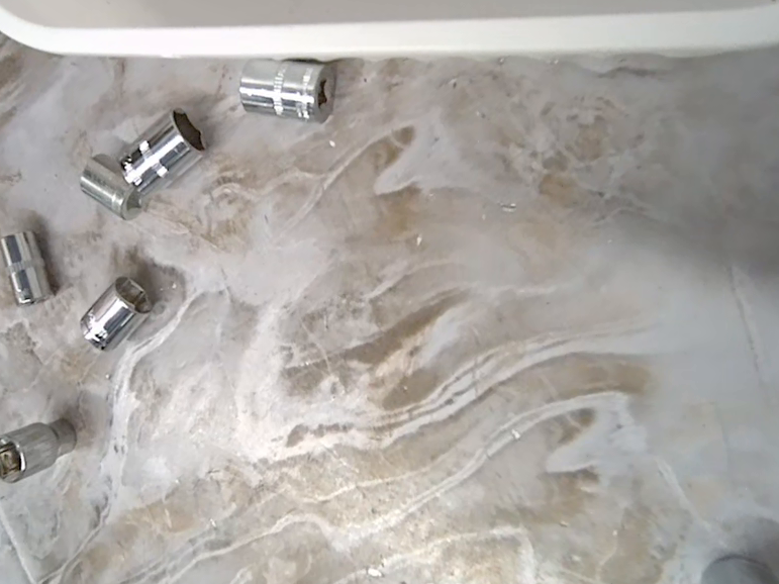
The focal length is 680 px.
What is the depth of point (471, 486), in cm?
21.0
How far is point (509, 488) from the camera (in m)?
0.206
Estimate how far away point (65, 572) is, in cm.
27.5
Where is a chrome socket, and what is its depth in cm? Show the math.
Pixel: (122, 303)
Edge pixels: (88, 340), (141, 287)
Apparent size = √((141 − 88)² + (340 − 287)²) = 75 px
True size ≈ 2.5 cm
Depth = focal length × true size / apparent size = 680 × 2.5 / 75 = 22.7 cm
